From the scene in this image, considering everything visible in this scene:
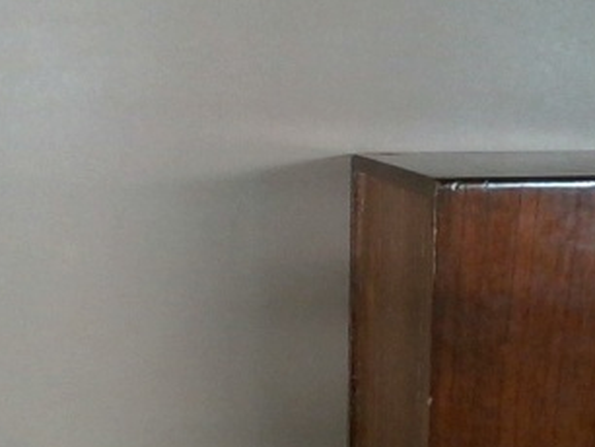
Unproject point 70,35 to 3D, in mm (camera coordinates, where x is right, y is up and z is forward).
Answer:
(-170, 140, 549)

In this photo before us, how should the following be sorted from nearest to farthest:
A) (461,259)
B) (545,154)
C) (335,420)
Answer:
(461,259) < (545,154) < (335,420)

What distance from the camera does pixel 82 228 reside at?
0.570 metres

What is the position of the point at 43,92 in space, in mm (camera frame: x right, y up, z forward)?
(-192, 99, 552)

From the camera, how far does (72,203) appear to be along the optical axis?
566 millimetres

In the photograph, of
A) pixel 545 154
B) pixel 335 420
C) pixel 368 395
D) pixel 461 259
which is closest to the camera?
pixel 461 259

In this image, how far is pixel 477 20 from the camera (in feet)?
1.918

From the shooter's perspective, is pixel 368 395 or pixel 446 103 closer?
pixel 368 395

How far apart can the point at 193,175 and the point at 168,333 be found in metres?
0.126

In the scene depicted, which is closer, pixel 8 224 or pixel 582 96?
pixel 8 224

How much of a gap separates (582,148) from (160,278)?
345 mm

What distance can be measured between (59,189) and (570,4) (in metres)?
0.414

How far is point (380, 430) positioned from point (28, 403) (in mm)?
281

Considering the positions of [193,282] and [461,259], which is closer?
[461,259]

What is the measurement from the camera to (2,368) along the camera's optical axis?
57.7 cm

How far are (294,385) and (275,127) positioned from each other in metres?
0.207

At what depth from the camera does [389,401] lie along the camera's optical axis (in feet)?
1.561

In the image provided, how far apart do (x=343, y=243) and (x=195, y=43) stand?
0.627 feet

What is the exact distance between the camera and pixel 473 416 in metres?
0.397

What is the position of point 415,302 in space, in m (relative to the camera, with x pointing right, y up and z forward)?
(0.063, -0.043, 0.418)

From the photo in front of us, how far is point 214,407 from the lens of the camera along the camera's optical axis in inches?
23.73

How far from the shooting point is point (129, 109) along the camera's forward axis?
56.2cm

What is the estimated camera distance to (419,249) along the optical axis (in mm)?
408
